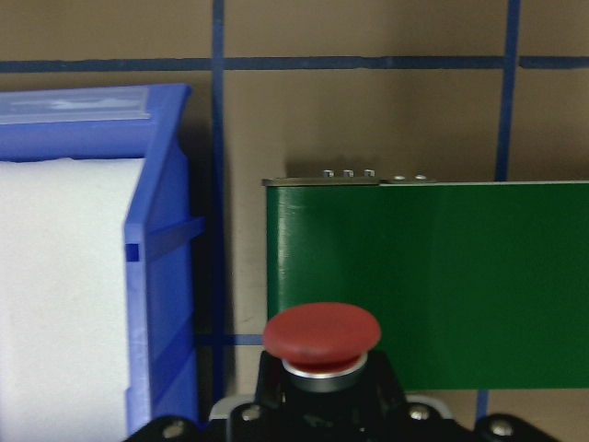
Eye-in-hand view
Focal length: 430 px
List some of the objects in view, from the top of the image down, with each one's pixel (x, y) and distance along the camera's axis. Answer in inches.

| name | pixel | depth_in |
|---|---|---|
| blue plastic bin | [126, 122] | 11.7 |
| white foam sheet | [64, 378] | 14.2 |

